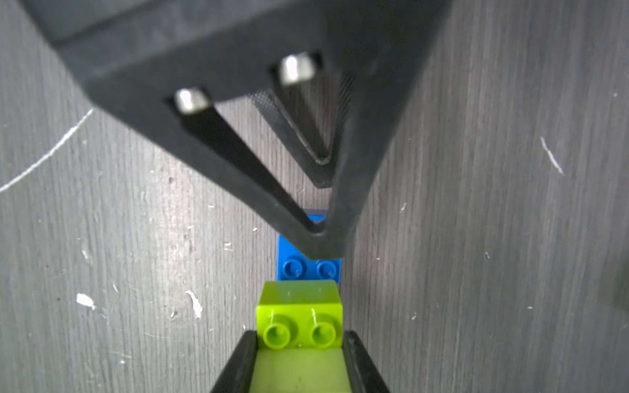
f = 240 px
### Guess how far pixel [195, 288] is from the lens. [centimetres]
13.5 centimetres.

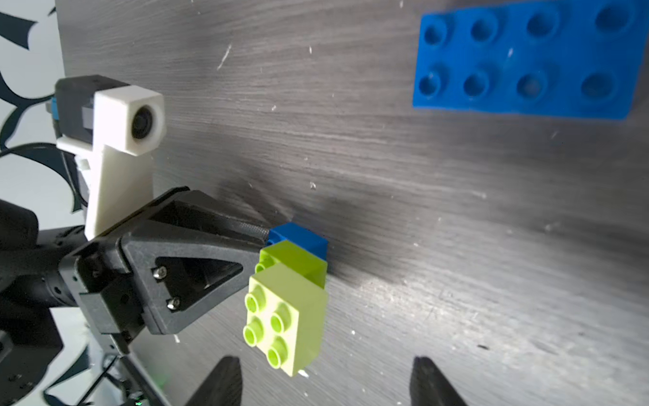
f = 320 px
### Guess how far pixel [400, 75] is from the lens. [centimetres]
14.6 centimetres.

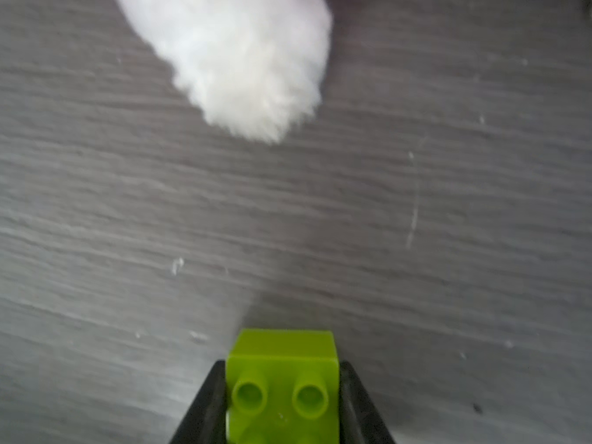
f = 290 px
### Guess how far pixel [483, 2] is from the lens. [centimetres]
9.1 centimetres.

